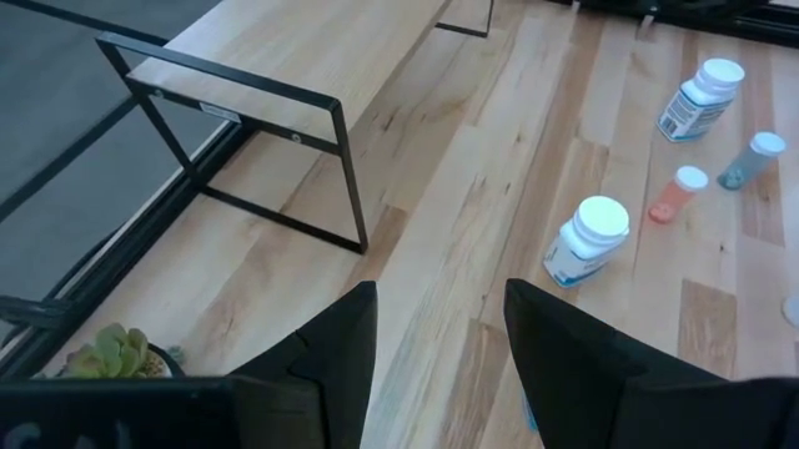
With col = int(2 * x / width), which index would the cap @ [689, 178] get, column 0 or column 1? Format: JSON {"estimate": "column 1"}
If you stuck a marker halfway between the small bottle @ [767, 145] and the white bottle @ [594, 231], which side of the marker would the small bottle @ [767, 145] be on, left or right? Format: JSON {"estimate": "right"}
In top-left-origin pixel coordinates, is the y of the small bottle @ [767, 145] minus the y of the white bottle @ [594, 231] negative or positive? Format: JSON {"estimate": "negative"}
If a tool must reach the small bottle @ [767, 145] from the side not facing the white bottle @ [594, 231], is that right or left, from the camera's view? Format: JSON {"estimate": "right"}
